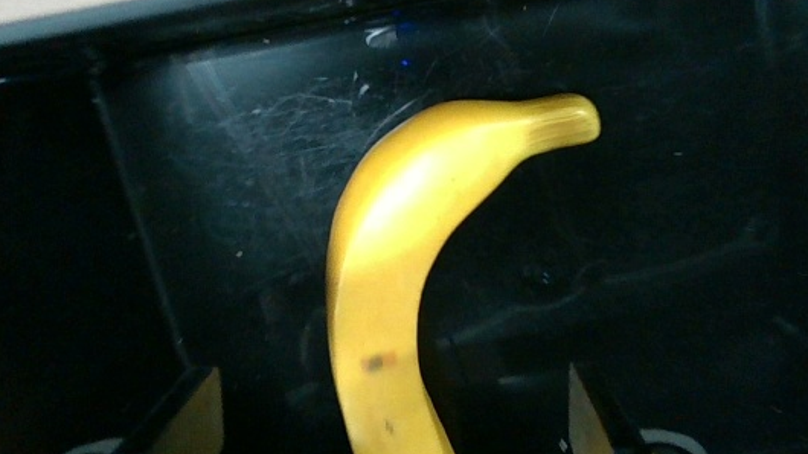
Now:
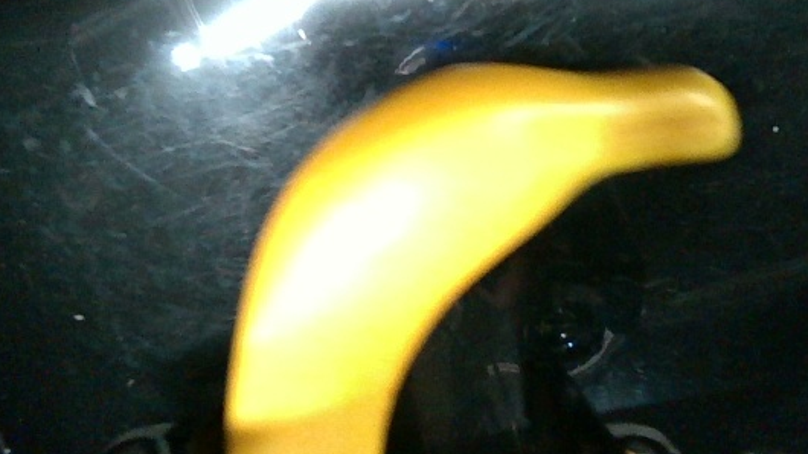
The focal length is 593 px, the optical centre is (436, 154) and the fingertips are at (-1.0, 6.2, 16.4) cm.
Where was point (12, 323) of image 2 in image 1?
[193, 257]
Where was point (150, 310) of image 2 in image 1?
[287, 251]
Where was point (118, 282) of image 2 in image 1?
[268, 233]
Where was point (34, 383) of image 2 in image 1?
[202, 298]
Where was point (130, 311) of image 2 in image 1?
[274, 251]
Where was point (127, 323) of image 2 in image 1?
[270, 259]
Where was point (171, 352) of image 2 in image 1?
[298, 279]
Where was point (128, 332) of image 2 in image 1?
[271, 265]
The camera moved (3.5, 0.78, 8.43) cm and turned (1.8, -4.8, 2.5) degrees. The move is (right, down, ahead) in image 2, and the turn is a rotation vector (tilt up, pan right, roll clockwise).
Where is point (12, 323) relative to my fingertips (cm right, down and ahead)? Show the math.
Same point in image 1: (193, 257)
Lens distortion: small
Without the rotation = (193, 257) rotated by (-1.8, 4.8, -2.5) degrees = (253, 282)
Disparity in x = 253 - 12 = 241 px
Pixels from centre = 253 - 436 = -183 px
Depth = (focal length * move right - pixels from centre * move ahead) / disparity = (593 * 3.5 - (-183) * 8.43) / 241 = (2075.5 - (-1542.69)) / 241 = 3618.19 / 241 = 15.0 cm
Right of the camera = (x - centre x) * depth / focal length = (12 - 436) * 15.0 / 593 = -10.7 cm
Down from the camera = (y - centre y) * depth / focal length = (323 - 154) * 15.0 / 593 = 4.3 cm
Offset = (right, down, depth) - fingertips = (-10.7, 4.3, 15.0) - (-1.0, 6.2, 16.4) = (-9.7, -1.9, -1.4) cm
Between the fingers? no
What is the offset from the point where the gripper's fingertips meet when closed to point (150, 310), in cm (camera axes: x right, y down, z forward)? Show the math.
Same point in image 1: (287, 251)
Lens distortion: small
Without the rotation = (287, 251) rotated by (-1.8, 4.8, -2.5) degrees = (343, 274)
Disparity in x = 343 - 150 = 193 px
Pixels from centre = 343 - 436 = -93 px
Depth = (focal length * move right - pixels from centre * move ahead) / disparity = (593 * 3.5 - (-93) * 8.43) / 193 = (2075.5 - (-783.99)) / 193 = 2859.49 / 193 = 14.8 cm
Right of the camera = (x - centre x) * depth / focal length = (150 - 436) * 14.8 / 593 = -7.1 cm
Down from the camera = (y - centre y) * depth / focal length = (310 - 154) * 14.8 / 593 = 3.9 cm
Offset = (right, down, depth) - fingertips = (-7.1, 3.9, 14.8) - (-1.0, 6.2, 16.4) = (-6.1, -2.3, -1.6) cm
Between the fingers? no
